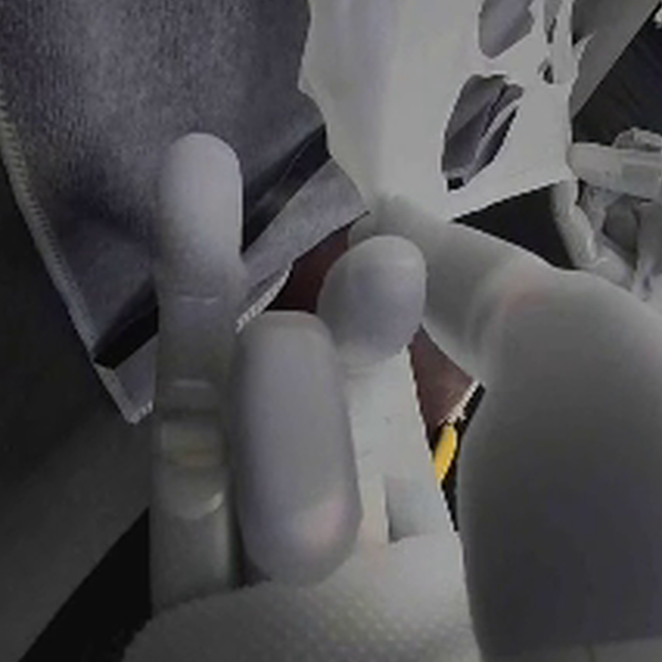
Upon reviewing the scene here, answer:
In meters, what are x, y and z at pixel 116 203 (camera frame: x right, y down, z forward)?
(-0.067, -0.030, 0.122)

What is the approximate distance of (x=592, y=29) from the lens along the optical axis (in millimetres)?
324

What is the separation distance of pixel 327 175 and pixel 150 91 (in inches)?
4.11

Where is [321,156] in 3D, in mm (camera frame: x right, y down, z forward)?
(-6, -61, 182)

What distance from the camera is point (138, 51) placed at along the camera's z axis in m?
0.092

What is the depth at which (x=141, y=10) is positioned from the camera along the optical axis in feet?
0.279

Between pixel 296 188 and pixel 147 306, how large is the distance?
0.075 m

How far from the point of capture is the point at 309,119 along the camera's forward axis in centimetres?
15.9

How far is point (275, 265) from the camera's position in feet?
0.730

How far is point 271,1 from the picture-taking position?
108 mm

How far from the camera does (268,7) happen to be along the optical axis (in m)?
0.109

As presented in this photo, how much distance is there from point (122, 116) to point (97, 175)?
16mm

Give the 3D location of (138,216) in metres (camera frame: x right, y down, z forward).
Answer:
(-0.064, -0.029, 0.132)

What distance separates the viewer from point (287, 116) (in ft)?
0.490

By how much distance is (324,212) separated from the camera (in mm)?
221
